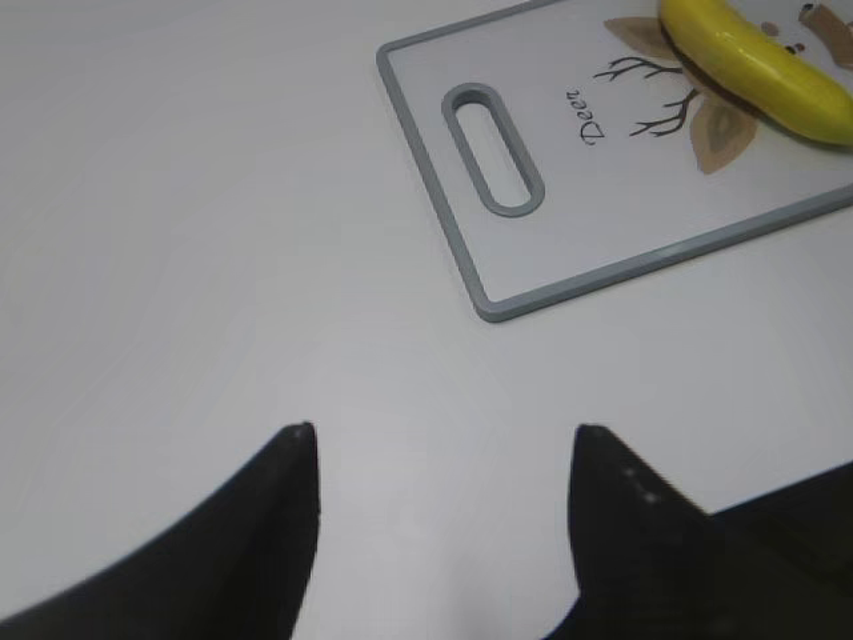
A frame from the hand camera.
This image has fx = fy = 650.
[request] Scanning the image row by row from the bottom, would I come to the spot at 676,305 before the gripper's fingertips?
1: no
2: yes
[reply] 1
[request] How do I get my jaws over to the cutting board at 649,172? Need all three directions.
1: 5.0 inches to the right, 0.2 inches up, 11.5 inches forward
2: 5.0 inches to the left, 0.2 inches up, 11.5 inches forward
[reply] 1
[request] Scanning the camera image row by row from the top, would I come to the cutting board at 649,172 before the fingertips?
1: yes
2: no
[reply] 1
